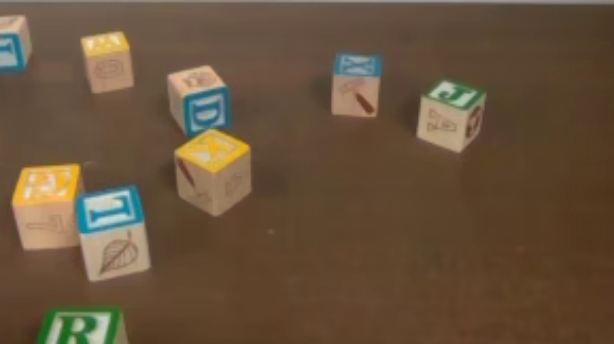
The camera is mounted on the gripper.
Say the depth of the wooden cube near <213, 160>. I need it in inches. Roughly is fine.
14
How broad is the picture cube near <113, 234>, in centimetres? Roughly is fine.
3
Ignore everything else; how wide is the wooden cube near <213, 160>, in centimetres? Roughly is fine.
4
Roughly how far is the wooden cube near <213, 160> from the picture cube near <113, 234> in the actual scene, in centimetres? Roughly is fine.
7
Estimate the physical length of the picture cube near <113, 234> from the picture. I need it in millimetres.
41
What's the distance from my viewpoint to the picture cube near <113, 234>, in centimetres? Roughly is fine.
32
